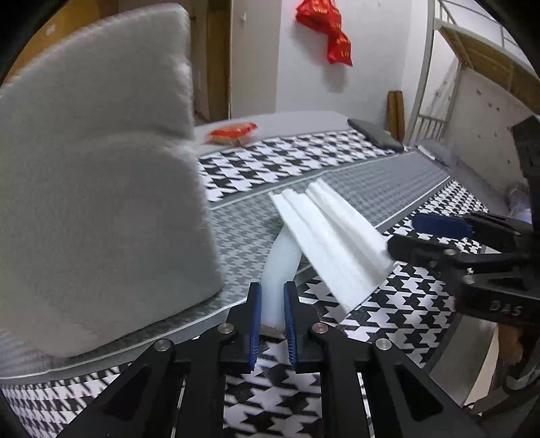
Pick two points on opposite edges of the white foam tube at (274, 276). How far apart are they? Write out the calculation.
Real size ≈ 2.0 cm
Edges: (261, 273), (291, 280)
Size in pixels = √((291 − 261)² + (280 − 273)²) = 31 px
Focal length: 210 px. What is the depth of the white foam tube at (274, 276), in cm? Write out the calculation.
Depth = focal length × real size ÷ size in pixels = 210 × 2.0 ÷ 31 = 13.5 cm
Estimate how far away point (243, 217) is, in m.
0.200
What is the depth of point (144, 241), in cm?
7.8
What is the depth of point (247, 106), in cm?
148.6
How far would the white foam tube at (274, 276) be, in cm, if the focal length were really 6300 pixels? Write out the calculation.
Depth = focal length × real size ÷ size in pixels = 6300 × 2.0 ÷ 31 = 406.5 cm
